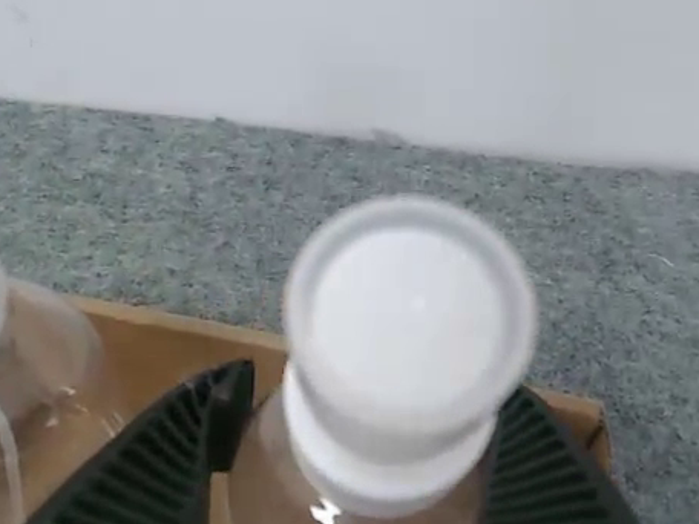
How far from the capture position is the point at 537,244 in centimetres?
27.0

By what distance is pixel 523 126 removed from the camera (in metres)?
0.29

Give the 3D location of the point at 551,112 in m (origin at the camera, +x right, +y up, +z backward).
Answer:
(0.084, 0.062, -0.287)

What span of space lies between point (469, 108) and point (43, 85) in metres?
0.19

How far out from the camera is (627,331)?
0.25 m

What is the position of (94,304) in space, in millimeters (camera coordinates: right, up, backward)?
(-65, -11, -175)

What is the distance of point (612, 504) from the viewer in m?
0.09

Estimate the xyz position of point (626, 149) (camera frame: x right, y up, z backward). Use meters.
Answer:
(0.119, 0.049, -0.299)

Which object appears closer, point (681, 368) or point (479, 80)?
point (681, 368)

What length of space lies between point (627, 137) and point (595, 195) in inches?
1.18

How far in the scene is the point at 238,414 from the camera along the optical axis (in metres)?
0.12

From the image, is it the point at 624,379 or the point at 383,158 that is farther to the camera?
the point at 383,158

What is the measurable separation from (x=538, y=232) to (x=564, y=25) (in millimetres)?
78

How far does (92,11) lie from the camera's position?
10.65 inches

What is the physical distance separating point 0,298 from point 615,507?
0.09m

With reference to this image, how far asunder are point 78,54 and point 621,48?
21.8 centimetres

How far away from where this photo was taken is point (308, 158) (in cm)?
29.4

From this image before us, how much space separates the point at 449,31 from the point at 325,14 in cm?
4.8

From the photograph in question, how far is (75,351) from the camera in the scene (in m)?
0.13

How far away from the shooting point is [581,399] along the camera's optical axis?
0.16m

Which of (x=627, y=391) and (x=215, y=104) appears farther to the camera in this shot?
(x=215, y=104)
